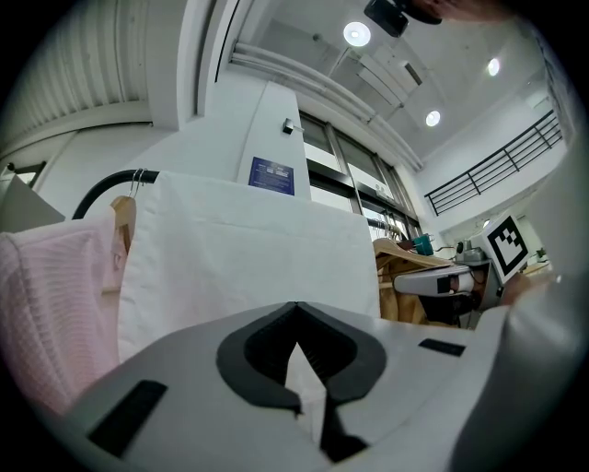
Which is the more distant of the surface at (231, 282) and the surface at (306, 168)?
surface at (306, 168)
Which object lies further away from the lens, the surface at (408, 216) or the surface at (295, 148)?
surface at (408, 216)
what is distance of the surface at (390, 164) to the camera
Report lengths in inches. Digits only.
137
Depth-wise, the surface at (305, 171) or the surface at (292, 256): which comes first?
surface at (292, 256)
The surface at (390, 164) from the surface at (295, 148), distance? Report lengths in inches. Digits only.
158
